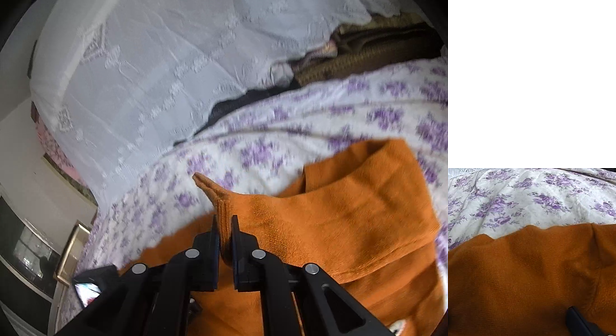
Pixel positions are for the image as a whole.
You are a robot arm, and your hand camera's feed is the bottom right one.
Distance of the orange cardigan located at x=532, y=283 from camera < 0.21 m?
yes

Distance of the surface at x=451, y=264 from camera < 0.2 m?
yes

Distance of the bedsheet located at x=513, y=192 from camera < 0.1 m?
no

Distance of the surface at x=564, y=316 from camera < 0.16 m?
yes

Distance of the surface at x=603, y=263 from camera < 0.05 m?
no

